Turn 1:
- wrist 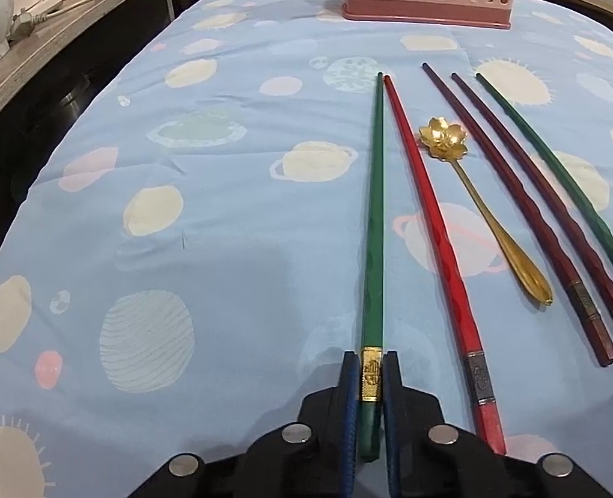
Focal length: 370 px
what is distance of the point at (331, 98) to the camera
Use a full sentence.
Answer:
From the viewpoint of this photo, the point at (331, 98) is 0.227 m away.
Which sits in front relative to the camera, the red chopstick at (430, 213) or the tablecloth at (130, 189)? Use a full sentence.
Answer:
In the depth comparison of the red chopstick at (430, 213) and the tablecloth at (130, 189), the closer one is the red chopstick.
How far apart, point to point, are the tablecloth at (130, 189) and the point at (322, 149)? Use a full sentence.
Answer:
Measured point to point, the tablecloth at (130, 189) and the point at (322, 149) are 0.113 m apart.
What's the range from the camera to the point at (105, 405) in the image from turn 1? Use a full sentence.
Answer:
The z-distance from the camera to the point at (105, 405) in the image from turn 1 is 0.125 m.
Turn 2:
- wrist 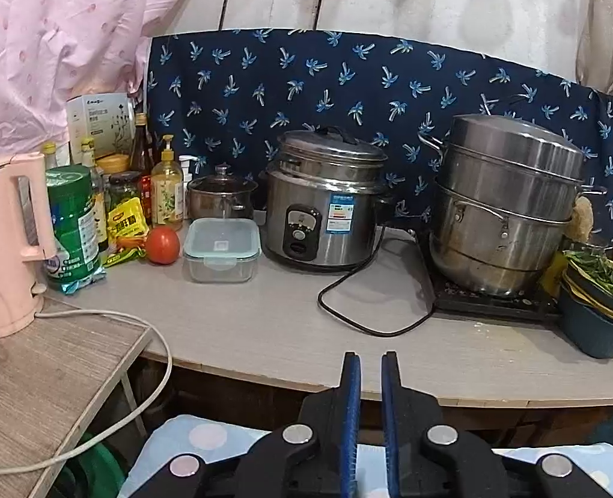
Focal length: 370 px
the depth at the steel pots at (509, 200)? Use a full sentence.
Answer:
The steel pots at (509, 200) is at a depth of 0.556 m.
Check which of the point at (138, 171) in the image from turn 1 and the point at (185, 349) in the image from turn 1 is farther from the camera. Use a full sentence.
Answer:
Given the point at (138, 171) in the image from turn 1 and the point at (185, 349) in the image from turn 1, the farther one from the lens is the point at (138, 171) in the image from turn 1.
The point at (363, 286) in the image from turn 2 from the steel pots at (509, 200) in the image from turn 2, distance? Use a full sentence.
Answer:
The direct distance between the point at (363, 286) in the image from turn 2 and the steel pots at (509, 200) in the image from turn 2 works out to 0.326 m.
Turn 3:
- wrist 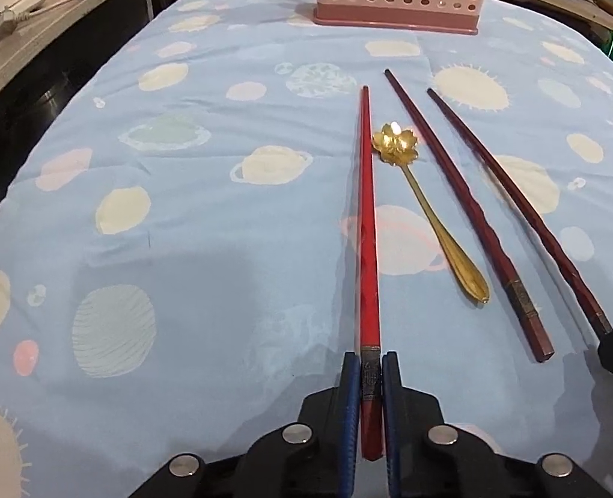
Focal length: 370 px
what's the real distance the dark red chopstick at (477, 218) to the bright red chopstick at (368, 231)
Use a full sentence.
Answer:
The segment joining the dark red chopstick at (477, 218) and the bright red chopstick at (368, 231) has a length of 0.060 m.
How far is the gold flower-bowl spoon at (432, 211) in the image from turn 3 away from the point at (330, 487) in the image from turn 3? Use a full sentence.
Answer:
Going straight from the gold flower-bowl spoon at (432, 211) in the image from turn 3 to the point at (330, 487) in the image from turn 3 covers 0.150 m.
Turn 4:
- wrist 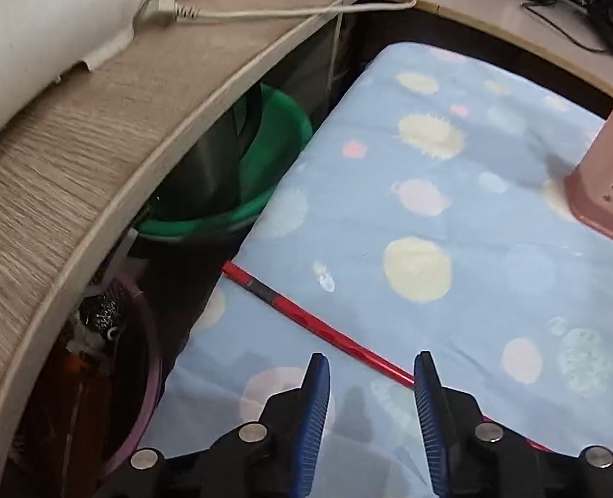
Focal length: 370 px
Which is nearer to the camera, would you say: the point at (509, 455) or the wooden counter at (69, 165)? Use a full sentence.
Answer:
Between the point at (509, 455) and the wooden counter at (69, 165), the one closer to the camera is the point at (509, 455).
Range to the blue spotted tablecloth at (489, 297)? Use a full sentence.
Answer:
The blue spotted tablecloth at (489, 297) sits 0.216 m from the camera.
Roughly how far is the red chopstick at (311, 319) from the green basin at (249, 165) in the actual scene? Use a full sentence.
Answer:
The distance separating the red chopstick at (311, 319) and the green basin at (249, 165) is roughly 0.439 m.
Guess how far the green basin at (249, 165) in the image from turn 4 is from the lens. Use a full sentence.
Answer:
The distance from the camera to the green basin at (249, 165) in the image from turn 4 is 0.596 m.
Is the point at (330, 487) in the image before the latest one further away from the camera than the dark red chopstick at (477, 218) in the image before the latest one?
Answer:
No
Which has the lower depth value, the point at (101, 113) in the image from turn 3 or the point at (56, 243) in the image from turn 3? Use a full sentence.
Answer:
Between the point at (101, 113) in the image from turn 3 and the point at (56, 243) in the image from turn 3, the one closer to the camera is the point at (56, 243) in the image from turn 3.
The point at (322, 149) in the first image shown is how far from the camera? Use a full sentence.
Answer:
Looking through the camera, the point at (322, 149) in the first image shown is about 0.196 m away.
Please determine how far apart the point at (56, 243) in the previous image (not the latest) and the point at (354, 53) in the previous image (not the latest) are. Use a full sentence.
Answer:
The 3D distance between the point at (56, 243) in the previous image (not the latest) and the point at (354, 53) in the previous image (not the latest) comes to 0.270 m.
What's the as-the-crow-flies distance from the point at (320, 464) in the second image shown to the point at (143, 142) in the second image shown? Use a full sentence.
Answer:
Between the point at (320, 464) in the second image shown and the point at (143, 142) in the second image shown, the distance is 0.945 m.
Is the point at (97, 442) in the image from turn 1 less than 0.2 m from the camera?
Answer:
Yes
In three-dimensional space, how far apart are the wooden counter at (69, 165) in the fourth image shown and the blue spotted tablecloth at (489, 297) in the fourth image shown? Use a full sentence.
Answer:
The wooden counter at (69, 165) in the fourth image shown and the blue spotted tablecloth at (489, 297) in the fourth image shown are 0.272 m apart.
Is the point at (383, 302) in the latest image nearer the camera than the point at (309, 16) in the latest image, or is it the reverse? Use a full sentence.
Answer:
Measured from the camera, the closer of the point at (383, 302) in the latest image and the point at (309, 16) in the latest image is the point at (383, 302) in the latest image.
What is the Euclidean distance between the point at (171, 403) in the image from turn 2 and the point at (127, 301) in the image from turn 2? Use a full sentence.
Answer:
The distance of the point at (171, 403) in the image from turn 2 from the point at (127, 301) in the image from turn 2 is about 0.223 m.
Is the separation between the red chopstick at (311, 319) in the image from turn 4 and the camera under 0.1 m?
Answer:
No
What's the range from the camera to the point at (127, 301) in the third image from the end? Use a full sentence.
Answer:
The depth of the point at (127, 301) in the third image from the end is 0.601 m.
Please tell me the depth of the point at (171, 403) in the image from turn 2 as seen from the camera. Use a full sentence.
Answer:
The estimated depth of the point at (171, 403) in the image from turn 2 from the camera is 0.657 m.
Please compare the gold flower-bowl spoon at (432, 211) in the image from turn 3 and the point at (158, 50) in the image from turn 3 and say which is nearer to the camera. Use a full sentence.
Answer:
Of the gold flower-bowl spoon at (432, 211) in the image from turn 3 and the point at (158, 50) in the image from turn 3, the lower depth value goes to the gold flower-bowl spoon at (432, 211) in the image from turn 3.
